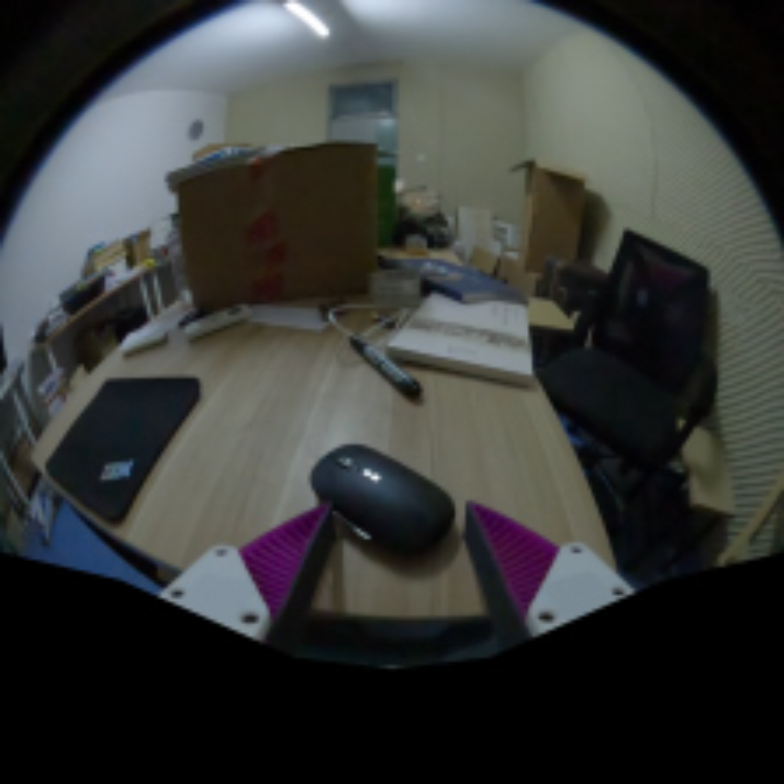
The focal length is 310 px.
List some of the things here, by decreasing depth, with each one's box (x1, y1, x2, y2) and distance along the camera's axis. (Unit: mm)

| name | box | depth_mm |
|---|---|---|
| brown cardboard box | [497, 252, 539, 298] | 2066 |
| brown cardboard box | [511, 161, 588, 273] | 1572 |
| blue book | [378, 256, 528, 304] | 559 |
| brown cardboard box | [178, 144, 378, 312] | 473 |
| white book | [385, 294, 536, 385] | 375 |
| black marker pen | [350, 336, 420, 399] | 344 |
| black computer mouse | [312, 444, 455, 553] | 176 |

